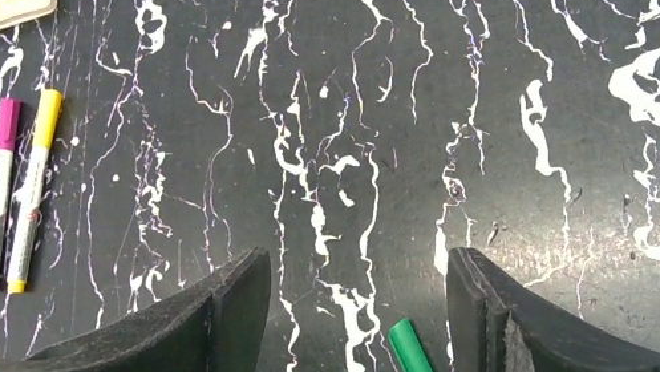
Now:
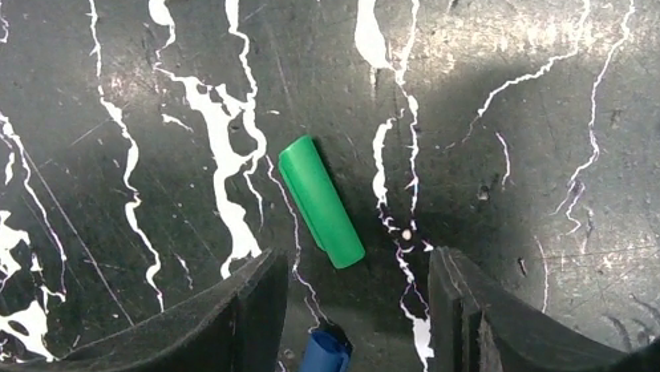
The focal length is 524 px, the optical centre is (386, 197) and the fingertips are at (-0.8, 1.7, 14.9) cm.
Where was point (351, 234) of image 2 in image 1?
out of view
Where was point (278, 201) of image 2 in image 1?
[386, 361]
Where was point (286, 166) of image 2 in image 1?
[393, 337]
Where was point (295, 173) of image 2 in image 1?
[398, 340]
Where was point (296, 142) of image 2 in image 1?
[399, 322]
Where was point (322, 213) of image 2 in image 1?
[414, 366]
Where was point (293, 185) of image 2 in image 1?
[397, 349]
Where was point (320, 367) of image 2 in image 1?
out of view
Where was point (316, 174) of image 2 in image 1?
[411, 341]
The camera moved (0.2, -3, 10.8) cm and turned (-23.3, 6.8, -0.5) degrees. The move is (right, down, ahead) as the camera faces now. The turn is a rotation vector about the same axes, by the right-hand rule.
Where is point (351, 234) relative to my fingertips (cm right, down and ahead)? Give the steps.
Same point in image 1: out of view, so can't triangulate
Depth by eye ≈ 16.3 cm
Right of the camera = (x - centre x) × depth / focal length = (351 - 386) × 16.3 / 524 = -1.1 cm
Down from the camera = (y - centre y) × depth / focal length = (234 - 197) × 16.3 / 524 = 1.2 cm
From the fingertips = (right, down, depth) - fingertips = (-1.1, 1.2, 16.3) - (-0.8, 1.7, 14.9) = (-0.3, -0.5, 1.4) cm
Between the fingers? maybe
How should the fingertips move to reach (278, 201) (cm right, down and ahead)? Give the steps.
Same point in image 1: (386, 361)
Lens distortion: small
With the camera's turn undone = (386, 361) rotated by (23.3, -6.8, 0.5) degrees = (323, 143)
Disparity in y = 143 - 201 = -58 px
Pixels from centre = 143 - 197 = -54 px
Depth = (focal length × move down - pixels from centre × move ahead) / disparity = (524 × (-3) - (-54) × 10.8) / (-58) = (-1572 - (-583.2)) / (-58) = -988.8 / (-58) = 17.0 cm
Right of the camera = (x - centre x) × depth / focal length = (278 - 386) × 17.0 / 524 = -3.5 cm
Down from the camera = (y - centre y) × depth / focal length = (201 - 197) × 17.0 / 524 = 0.1 cm
From the fingertips = (right, down, depth) - fingertips = (-3.5, 0.1, 17.0) - (-0.8, 1.7, 14.9) = (-2.7, -1.6, 2.1) cm
Between the fingers? no
